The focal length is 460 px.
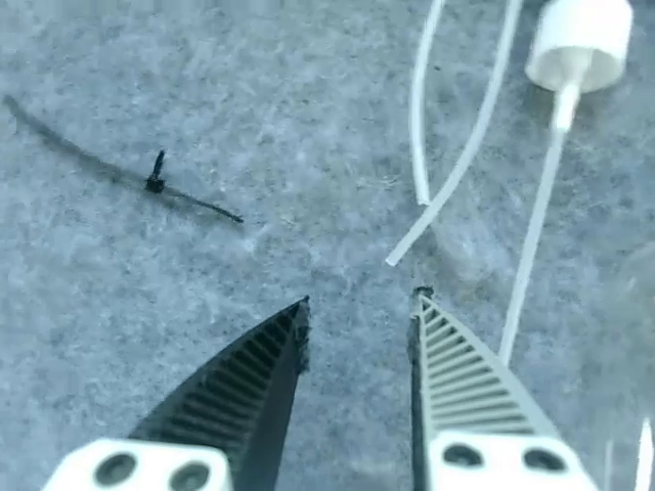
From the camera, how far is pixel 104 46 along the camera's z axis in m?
0.170

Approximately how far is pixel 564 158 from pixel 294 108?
0.082 m

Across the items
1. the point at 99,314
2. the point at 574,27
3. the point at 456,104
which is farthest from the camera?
the point at 99,314

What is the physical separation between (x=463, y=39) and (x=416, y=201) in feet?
0.169

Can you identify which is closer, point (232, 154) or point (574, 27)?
point (574, 27)

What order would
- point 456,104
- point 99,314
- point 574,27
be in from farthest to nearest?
point 99,314 → point 456,104 → point 574,27

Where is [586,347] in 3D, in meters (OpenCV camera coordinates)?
(0.069, 0.028, 0.124)

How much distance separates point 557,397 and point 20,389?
17.4 centimetres

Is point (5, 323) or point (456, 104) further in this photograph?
point (5, 323)

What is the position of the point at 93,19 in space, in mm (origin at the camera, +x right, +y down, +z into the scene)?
(-87, -84, 172)

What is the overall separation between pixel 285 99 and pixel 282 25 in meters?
0.026

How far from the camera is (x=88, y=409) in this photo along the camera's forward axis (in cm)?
15.6

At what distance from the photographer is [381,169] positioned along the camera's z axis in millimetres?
142

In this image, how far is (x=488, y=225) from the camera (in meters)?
0.133

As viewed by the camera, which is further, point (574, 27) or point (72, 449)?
point (72, 449)

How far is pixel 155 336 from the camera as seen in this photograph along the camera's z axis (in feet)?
0.503

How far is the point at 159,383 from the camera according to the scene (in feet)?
0.496

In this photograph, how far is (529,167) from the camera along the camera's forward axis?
0.434ft

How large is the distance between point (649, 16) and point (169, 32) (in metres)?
0.152

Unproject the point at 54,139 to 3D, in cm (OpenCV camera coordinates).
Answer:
(-10.0, -3.9, 17.1)

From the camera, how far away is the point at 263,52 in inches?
6.11

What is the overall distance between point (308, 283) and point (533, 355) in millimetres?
67

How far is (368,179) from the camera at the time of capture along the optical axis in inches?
5.60
